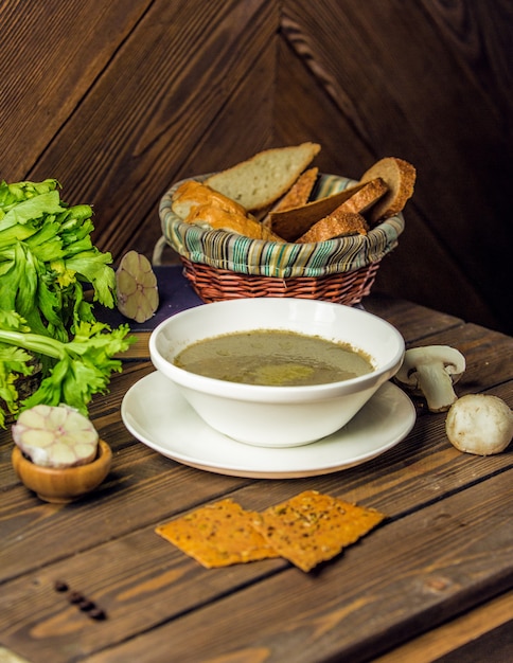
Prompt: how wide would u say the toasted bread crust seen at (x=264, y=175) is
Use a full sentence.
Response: The true width of the toasted bread crust seen at (x=264, y=175) is 1.8 inches.

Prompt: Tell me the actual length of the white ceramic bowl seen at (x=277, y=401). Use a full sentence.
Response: Lengthwise, the white ceramic bowl seen at (x=277, y=401) comes in at around 6.1 inches.

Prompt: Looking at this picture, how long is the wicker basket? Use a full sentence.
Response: Based on the photo, the length of the wicker basket is estimated at 7.0 inches.

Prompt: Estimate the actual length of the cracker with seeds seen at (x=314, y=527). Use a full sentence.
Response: The length of the cracker with seeds seen at (x=314, y=527) is about 2.9 inches.

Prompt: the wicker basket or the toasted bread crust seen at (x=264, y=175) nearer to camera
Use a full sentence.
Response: When the wicker basket and the toasted bread crust seen at (x=264, y=175) are compared by distance to the camera, the closer is the wicker basket.

